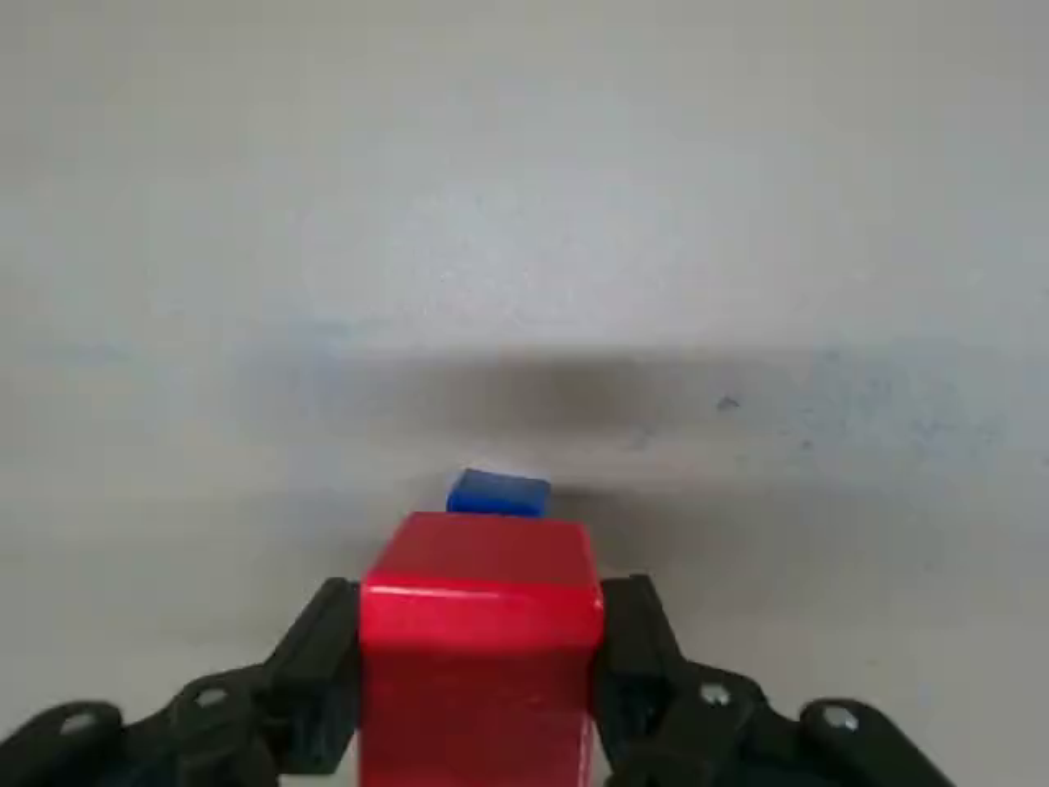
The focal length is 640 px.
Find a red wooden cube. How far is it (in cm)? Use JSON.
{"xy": [481, 648], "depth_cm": 12.0}
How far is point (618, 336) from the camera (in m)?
0.225
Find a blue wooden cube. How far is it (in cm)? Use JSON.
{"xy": [497, 494], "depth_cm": 21.0}
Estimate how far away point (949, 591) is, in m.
0.232
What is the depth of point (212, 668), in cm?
24.5
